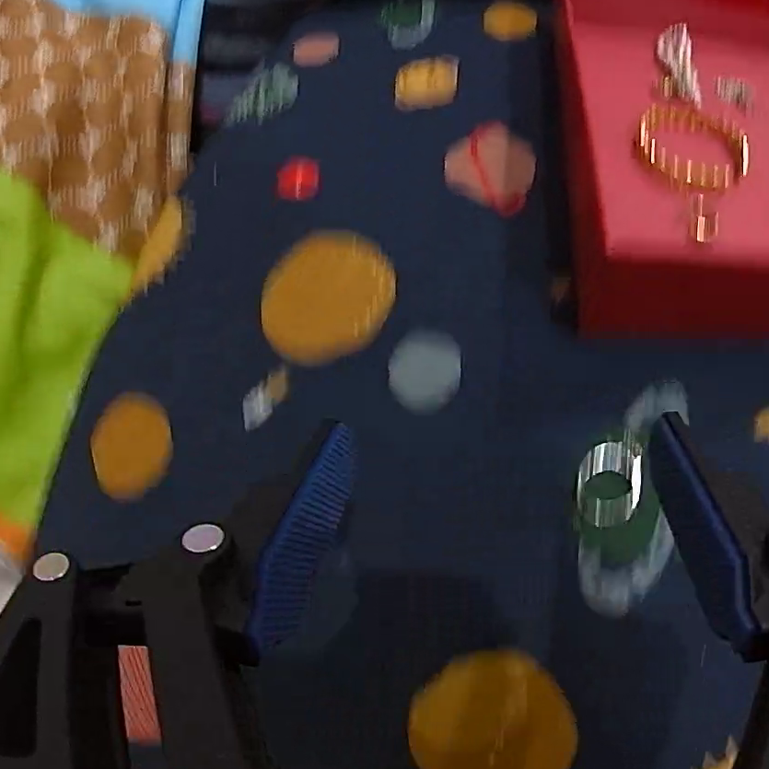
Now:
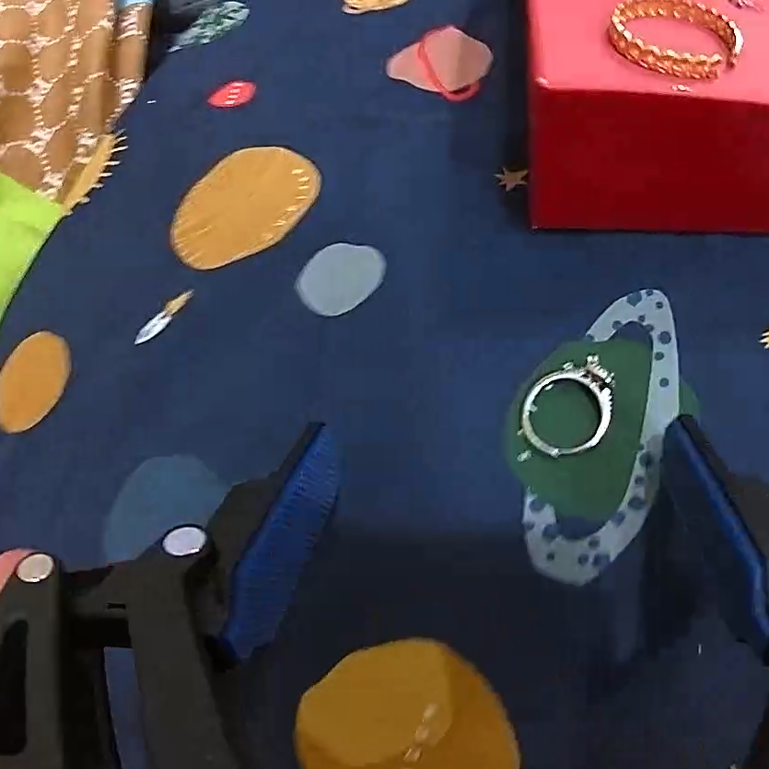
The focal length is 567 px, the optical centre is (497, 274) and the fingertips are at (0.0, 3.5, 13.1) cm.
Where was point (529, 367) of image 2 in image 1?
[579, 456]
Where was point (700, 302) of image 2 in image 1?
[707, 401]
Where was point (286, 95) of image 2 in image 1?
[350, 184]
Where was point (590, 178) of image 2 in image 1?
[633, 302]
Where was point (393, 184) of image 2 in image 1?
[459, 284]
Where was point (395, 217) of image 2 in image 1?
[464, 317]
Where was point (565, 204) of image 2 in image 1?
[608, 321]
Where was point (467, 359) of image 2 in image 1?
[532, 449]
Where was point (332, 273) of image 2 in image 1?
[414, 369]
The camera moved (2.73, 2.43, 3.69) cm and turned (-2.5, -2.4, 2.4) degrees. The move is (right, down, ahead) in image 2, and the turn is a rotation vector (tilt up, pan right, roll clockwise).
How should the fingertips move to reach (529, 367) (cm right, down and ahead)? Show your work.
Same point in image 1: (579, 456)
Lens distortion: small
Corrected for the turn = (579, 456) rotated by (2.5, 2.4, -2.4) degrees = (609, 426)
Shift in x = 609 - 529 = 80 px
Pixels from centre = 609 - 497 = 112 px
Depth = (focal length * move right - pixels from centre * move ahead) / shift = (567 * 2.73 - 112 * 3.69) / 80 = (1547.91 - 413.28) / 80 = 1134.63 / 80 = 14.2 cm
Right of the camera = (x - centre x) * depth / focal length = (529 - 497) * 14.2 / 567 = 0.8 cm
Down from the camera = (y - centre y) * depth / focal length = (367 - 274) * 14.2 / 567 = 2.3 cm
Offset = (right, down, depth) - fingertips = (0.8, 2.3, 14.2) - (0.0, 3.5, 13.1) = (0.8, -1.2, 1.1) cm
Between the fingers? maybe
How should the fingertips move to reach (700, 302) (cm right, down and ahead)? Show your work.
Same point in image 1: (707, 401)
Lens distortion: too large to triangulate
Depth ≈ 14.6 cm
Right of the camera ≈ 5.5 cm
Down from the camera ≈ 0.8 cm
Offset = (right, down, depth) - fingertips = (5.5, 0.8, 14.6) - (0.0, 3.5, 13.1) = (5.5, -2.7, 1.5) cm
Between the fingers? no
